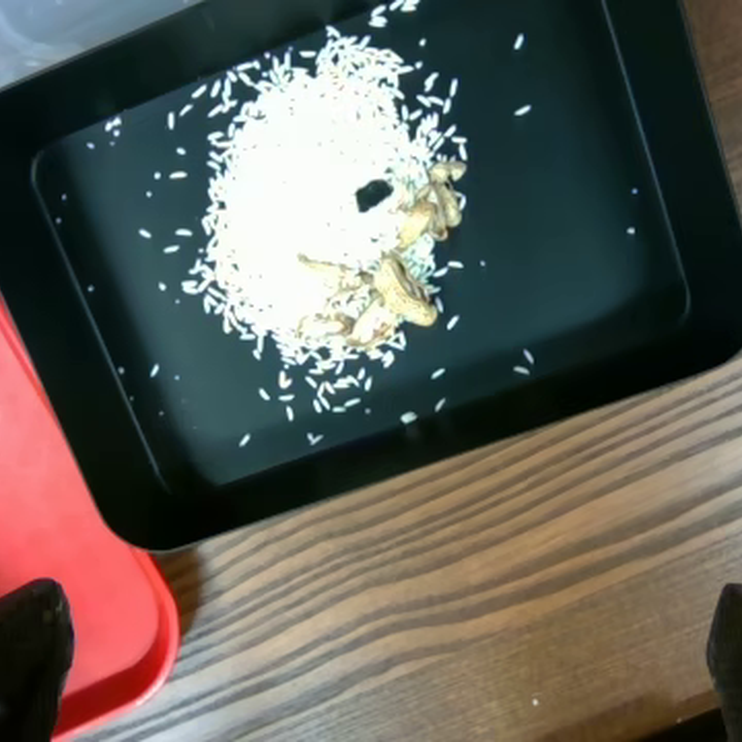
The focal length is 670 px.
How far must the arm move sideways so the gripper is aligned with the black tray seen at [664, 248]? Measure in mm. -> 113 to the right
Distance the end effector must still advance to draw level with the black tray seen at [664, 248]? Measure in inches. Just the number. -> 8.0
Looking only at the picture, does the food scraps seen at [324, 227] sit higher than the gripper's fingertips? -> yes
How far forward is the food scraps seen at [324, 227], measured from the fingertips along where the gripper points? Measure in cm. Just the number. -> 20.3
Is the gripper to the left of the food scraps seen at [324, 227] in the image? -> no
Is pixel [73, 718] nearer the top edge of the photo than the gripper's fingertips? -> no
